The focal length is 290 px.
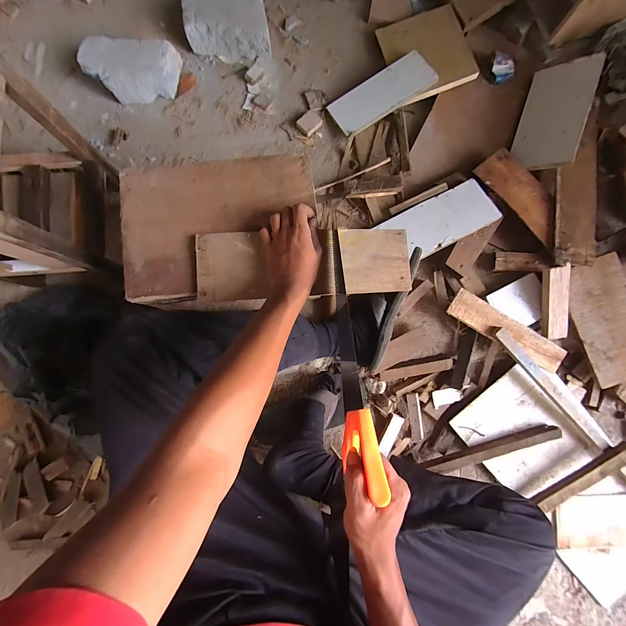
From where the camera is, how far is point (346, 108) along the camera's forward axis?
0.732 m

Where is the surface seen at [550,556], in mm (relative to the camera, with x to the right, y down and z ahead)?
(369, 377, 450)

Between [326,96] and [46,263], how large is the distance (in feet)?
2.418

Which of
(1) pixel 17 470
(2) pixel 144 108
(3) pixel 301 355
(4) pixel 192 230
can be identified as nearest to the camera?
(4) pixel 192 230

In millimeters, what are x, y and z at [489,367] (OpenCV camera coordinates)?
(424, 132, 698)

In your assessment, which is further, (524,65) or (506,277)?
(524,65)

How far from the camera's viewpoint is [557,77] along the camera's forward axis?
0.716 meters

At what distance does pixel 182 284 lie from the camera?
0.467 metres

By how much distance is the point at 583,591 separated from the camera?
0.672 meters

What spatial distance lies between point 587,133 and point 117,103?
1136mm

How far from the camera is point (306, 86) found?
0.756 m

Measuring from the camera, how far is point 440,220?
2.200 ft

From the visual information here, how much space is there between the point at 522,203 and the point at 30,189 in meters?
1.046

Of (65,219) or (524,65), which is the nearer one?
(65,219)

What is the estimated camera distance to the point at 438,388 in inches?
27.41

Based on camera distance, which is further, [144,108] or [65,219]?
[144,108]

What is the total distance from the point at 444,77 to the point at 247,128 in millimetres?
515

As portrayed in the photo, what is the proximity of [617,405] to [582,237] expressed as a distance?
41.4cm

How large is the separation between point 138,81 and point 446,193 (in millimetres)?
785

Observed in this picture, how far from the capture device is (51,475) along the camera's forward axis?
645 mm

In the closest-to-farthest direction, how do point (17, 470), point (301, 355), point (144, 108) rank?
point (301, 355)
point (17, 470)
point (144, 108)

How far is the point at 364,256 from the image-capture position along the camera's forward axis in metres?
0.475

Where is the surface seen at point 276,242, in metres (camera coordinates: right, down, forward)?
(-0.054, -0.106, 0.434)
